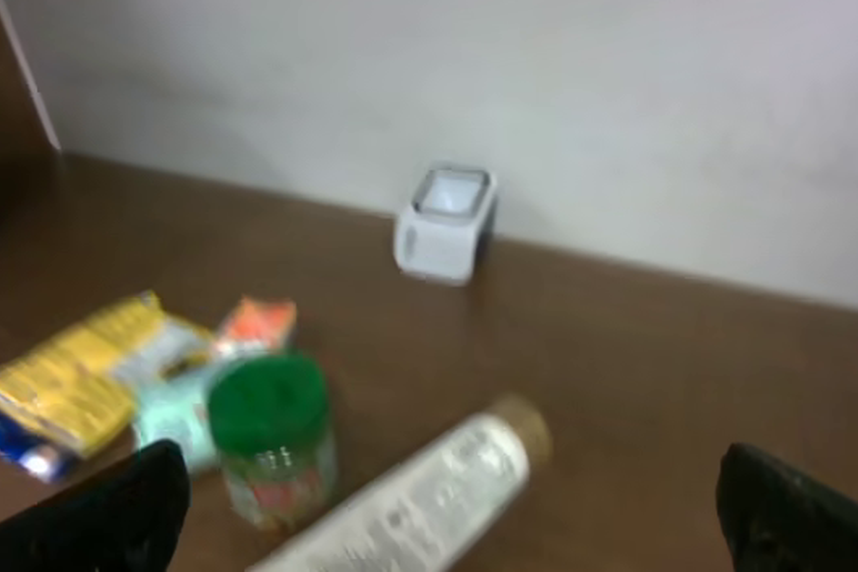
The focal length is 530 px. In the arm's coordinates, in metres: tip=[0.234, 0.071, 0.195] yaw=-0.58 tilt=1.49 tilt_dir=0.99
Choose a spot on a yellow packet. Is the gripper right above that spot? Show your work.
Yellow packet: at (65, 388)
Going straight down, the gripper lands: below the image
Gap right in the image ≈ -0.281 m
Gap up in the image ≈ 0.231 m
Image right, in the arm's axes = (cos(yaw), sin(yaw)) = (cos(-0.58), sin(-0.58)) = (0.836, -0.548)
Image up, in the arm's axes = (-sin(yaw), cos(yaw)) = (0.548, 0.836)
Move = gap right × image right + gap up × image up = -0.281 × (0.836, -0.548) + 0.231 × (0.548, 0.836) = (-0.108, 0.347) m
Goal = tip + move = (0.234, 0.071) + (-0.108, 0.347) = (0.126, 0.418) m
Distance to move = √((-0.108)² + 0.347²) = 0.363 m
Lined up (within 0.02 m)? 0.363 ≥ 0.02, so no
